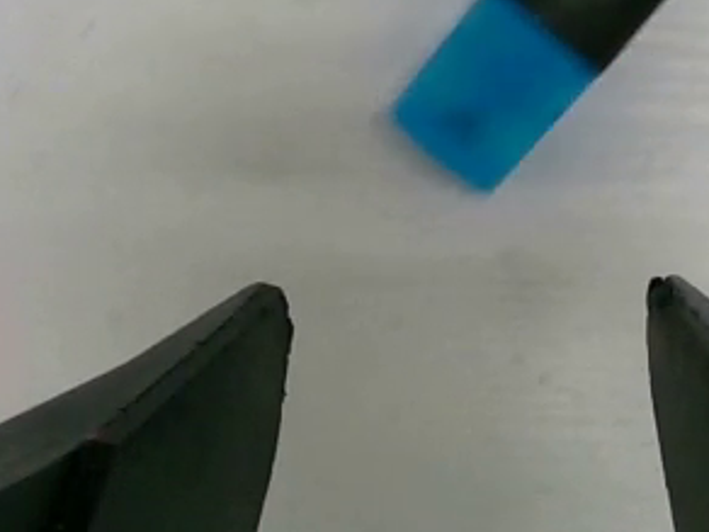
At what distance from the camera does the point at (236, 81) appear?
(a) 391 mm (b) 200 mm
(b) 200 mm
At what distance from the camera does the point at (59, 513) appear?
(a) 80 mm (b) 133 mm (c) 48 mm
(a) 80 mm
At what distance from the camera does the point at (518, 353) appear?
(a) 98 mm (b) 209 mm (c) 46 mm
(b) 209 mm
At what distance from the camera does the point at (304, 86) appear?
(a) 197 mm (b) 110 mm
(a) 197 mm
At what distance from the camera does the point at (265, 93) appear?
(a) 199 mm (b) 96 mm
(a) 199 mm
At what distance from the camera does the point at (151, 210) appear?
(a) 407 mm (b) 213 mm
(b) 213 mm
